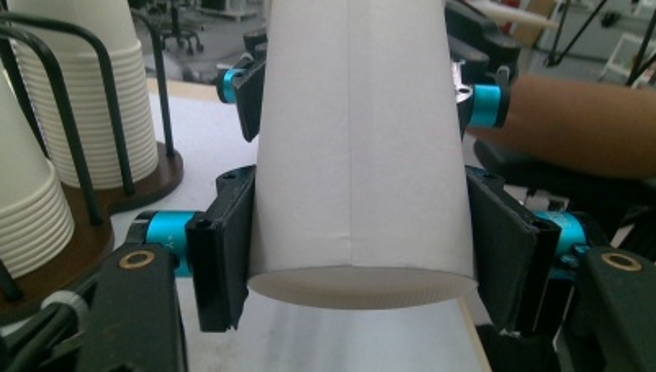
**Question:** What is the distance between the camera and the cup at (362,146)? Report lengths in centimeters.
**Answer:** 8.1 centimeters

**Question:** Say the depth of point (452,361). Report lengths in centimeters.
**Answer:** 20.2 centimeters

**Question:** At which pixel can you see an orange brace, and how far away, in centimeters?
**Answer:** Not in view

